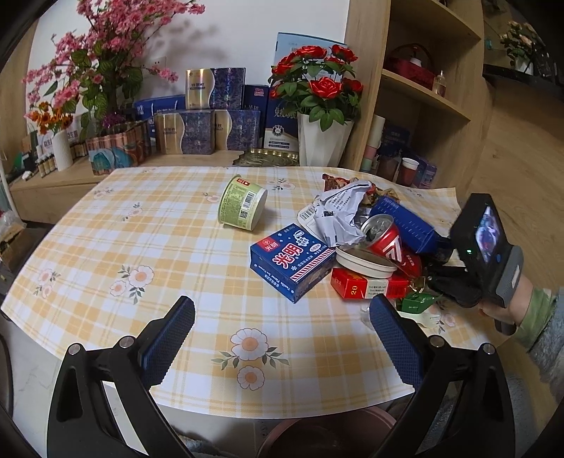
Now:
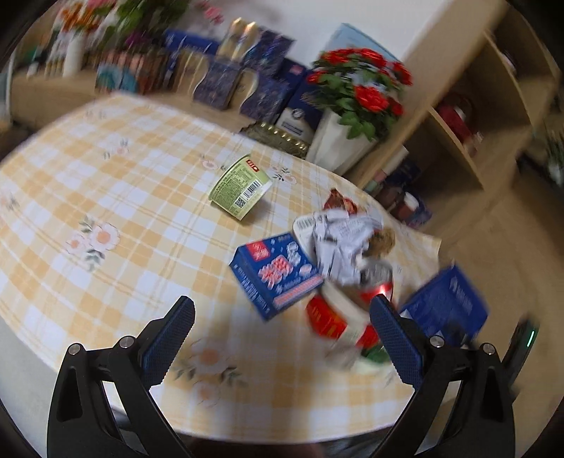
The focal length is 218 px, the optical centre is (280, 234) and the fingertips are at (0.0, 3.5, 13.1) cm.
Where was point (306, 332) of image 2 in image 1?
[336, 302]
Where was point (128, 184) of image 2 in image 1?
[150, 233]
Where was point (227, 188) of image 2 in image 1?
[229, 207]
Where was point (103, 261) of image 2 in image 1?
[144, 293]
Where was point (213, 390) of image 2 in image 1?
[257, 373]
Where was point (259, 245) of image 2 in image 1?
[268, 240]
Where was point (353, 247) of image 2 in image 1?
[351, 214]
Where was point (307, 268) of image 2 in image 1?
[317, 246]
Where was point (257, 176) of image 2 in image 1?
[250, 188]
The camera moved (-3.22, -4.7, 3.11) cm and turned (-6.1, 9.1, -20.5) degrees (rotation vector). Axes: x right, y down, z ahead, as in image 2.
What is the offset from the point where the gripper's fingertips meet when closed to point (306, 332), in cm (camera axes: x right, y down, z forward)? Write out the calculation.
In image 1: (336, 302)
Lens distortion: small
Without the rotation = (336, 302) rotated by (6.1, -9.1, 20.5) degrees = (278, 285)
Disparity in y = 285 - 332 = -47 px
Pixels from centre = 285 - 234 = 51 px
Depth = (focal length * move down - pixels from centre * move ahead) / disparity = (218 * (-4.7) - 51 * 3.11) / (-47) = (-1024.6 - 158.61) / (-47) = -1183.21 / (-47) = 25.2 cm
Right of the camera ~ 3.2 cm
Down from the camera ~ 12.3 cm
From the fingertips = (right, down, depth) - fingertips = (3.2, 12.3, 25.2) - (0.0, 3.5, 13.1) = (3.2, 8.8, 12.1) cm
Would the fingertips close on that exact spot? no
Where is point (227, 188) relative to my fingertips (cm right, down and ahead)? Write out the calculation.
In image 1: (229, 207)
Lens distortion: small
Without the rotation = (229, 207) rotated by (6.1, -9.1, 20.5) degrees = (208, 158)
Disparity in y = 158 - 188 = -30 px
Pixels from centre = 158 - 234 = -76 px
Depth = (focal length * move down - pixels from centre * move ahead) / disparity = (218 * (-4.7) - (-76) * 3.11) / (-30) = (-1024.6 - (-236.36)) / (-30) = -788.24 / (-30) = 26.3 cm
Right of the camera ~ -6.7 cm
Down from the camera ~ -5.7 cm
From the fingertips = (right, down, depth) - fingertips = (-6.7, -5.7, 26.3) - (0.0, 3.5, 13.1) = (-6.7, -9.2, 13.2) cm
Would the fingertips close on that exact spot? no
